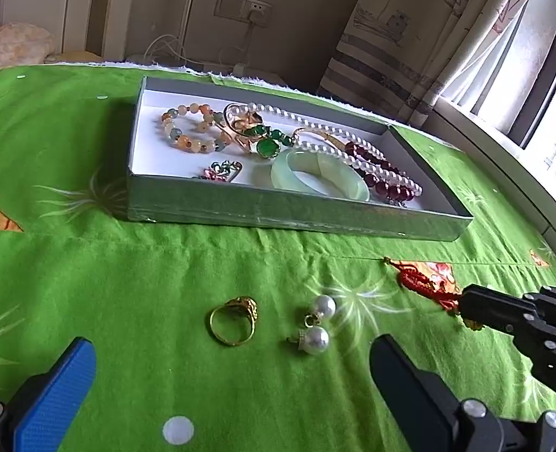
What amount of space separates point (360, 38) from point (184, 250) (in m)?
0.86

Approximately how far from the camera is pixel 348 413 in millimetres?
135

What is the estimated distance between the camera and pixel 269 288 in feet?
0.57

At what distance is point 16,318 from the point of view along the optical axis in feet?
0.36

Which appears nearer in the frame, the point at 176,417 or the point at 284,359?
the point at 176,417

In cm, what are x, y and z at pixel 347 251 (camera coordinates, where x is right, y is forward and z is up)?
(4.7, 22.1, -1.7)

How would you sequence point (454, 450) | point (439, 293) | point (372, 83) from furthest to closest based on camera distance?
point (372, 83), point (439, 293), point (454, 450)

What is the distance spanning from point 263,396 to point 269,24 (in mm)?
1110

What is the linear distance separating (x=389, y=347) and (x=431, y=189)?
26.9 centimetres

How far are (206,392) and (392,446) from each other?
0.308ft

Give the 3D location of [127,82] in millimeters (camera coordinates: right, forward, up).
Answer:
(-165, 323, 165)

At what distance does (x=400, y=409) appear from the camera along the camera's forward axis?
8.6 centimetres

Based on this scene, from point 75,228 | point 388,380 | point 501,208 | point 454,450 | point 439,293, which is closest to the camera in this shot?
point 454,450

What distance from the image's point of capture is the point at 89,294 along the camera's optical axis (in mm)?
134

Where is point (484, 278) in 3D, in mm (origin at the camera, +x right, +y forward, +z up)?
(195, 266, -45)

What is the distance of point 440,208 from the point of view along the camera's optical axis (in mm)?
310

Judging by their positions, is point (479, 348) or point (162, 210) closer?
point (162, 210)

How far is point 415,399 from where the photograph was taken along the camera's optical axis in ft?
0.26

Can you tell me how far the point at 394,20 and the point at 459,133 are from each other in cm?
35.9

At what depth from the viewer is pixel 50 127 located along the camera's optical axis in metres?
0.22

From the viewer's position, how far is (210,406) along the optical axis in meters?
0.12

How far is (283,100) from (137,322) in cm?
27.2

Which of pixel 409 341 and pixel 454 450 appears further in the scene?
pixel 409 341
